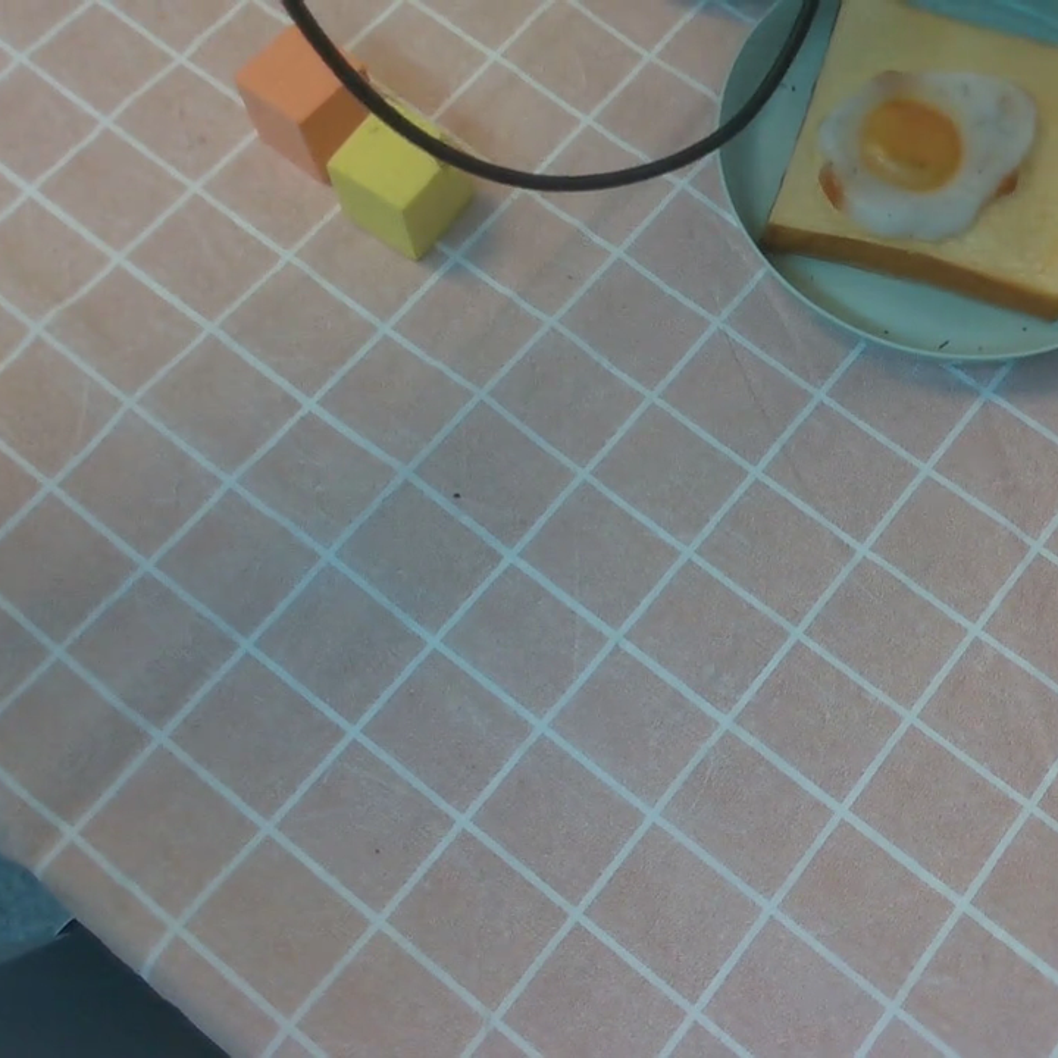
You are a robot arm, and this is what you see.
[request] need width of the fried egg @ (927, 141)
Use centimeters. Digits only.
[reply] 7.5
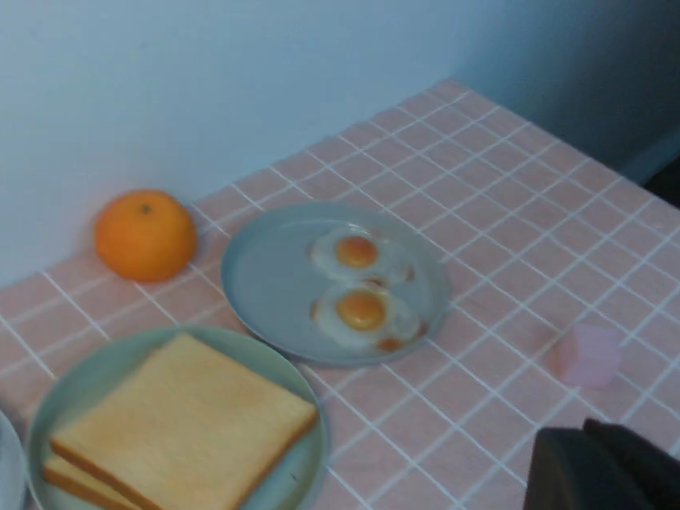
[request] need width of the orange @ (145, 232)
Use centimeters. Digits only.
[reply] 8.3
